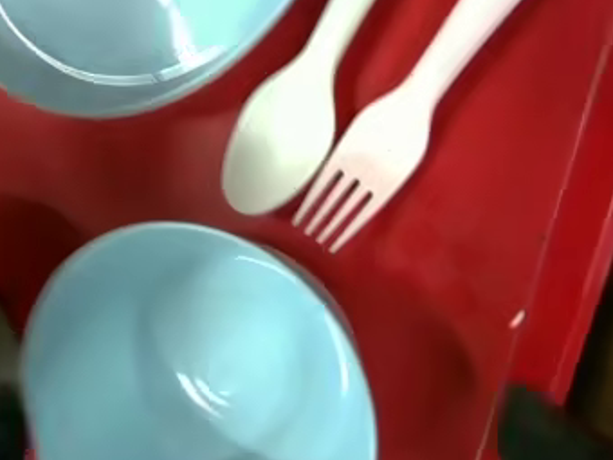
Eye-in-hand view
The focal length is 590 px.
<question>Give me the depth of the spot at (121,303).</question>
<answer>The camera is 215 millimetres from the spot at (121,303).</answer>
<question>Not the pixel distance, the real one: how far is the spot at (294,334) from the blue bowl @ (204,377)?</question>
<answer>About 43 millimetres.</answer>
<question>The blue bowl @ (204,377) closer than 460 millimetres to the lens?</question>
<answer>yep</answer>
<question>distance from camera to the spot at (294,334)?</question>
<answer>About 210 millimetres.</answer>
